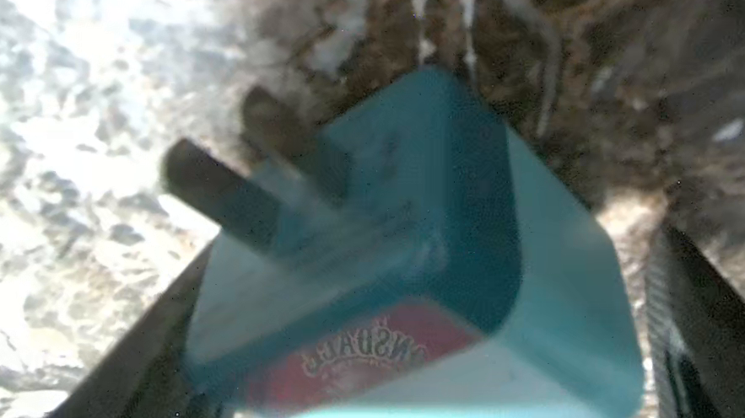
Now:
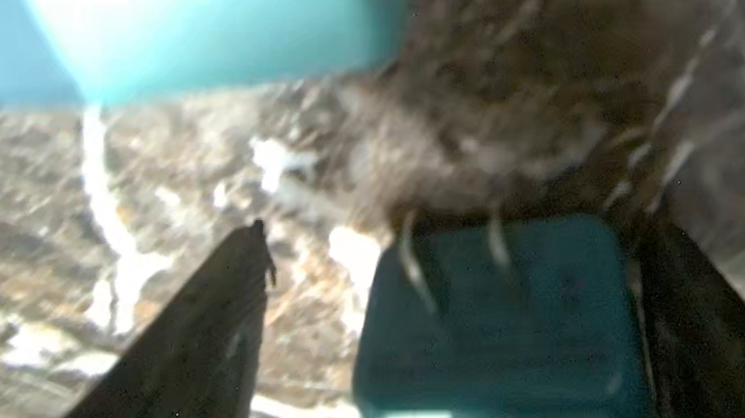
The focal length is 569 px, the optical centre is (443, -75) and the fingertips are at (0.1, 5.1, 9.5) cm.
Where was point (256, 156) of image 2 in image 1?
[28, 142]
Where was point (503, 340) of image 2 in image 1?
[318, 245]
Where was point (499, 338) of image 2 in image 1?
[314, 244]
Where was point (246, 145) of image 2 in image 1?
[12, 133]
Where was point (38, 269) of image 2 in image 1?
out of view
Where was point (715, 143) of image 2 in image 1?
out of view
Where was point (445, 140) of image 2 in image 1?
[206, 57]
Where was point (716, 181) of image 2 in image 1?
[524, 3]
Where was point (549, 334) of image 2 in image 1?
[363, 220]
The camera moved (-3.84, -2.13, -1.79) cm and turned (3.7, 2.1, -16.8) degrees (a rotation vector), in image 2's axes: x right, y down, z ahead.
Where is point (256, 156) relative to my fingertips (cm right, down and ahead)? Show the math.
Match in image 1: (28, 142)
Lens distortion: small
Without the rotation = (28, 142) rotated by (-3.7, -2.1, 16.8) degrees = (-67, 51)
Shift in x = -67 − 256 = -323 px
Pixels from centre = -67 − 443 = -510 px
Depth = (focal length × move right − pixels from centre × move ahead) ÷ shift = (569 × (-3.84) − (-510) × (-1.79)) ÷ (-323) = (-2184.96 − 912.9) ÷ (-323) = -3097.86 ÷ (-323) = 9.6 cm
Right of the camera ≈ -3.1 cm
Down from the camera ≈ 3.6 cm
From the fingertips = (right, down, depth) − fingertips = (-3.1, 3.6, 9.6) − (0.1, 5.1, 9.5) = (-3.2, -1.5, 0.1) cm
Between the fingers? maybe
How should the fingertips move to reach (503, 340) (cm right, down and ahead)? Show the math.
Match in image 1: (318, 245)
Lens distortion: small
Without the rotation = (318, 245) rotated by (-3.7, -2.1, 16.8) degrees = (194, 243)
Shift in x = 194 − 503 = -309 px
Pixels from centre = 194 − 443 = -249 px
Depth = (focal length × move right − pixels from centre × move ahead) ÷ shift = (569 × (-3.84) − (-249) × (-1.79)) ÷ (-309) = (-2184.96 − 445.71) ÷ (-309) = -2630.67 ÷ (-309) = 8.5 cm
Right of the camera ≈ 0.9 cm
Down from the camera ≈ 5.8 cm
From the fingertips = (right, down, depth) − fingertips = (0.9, 5.8, 8.5) − (0.1, 5.1, 9.5) = (0.8, 0.7, -1.0) cm
Between the fingers? yes
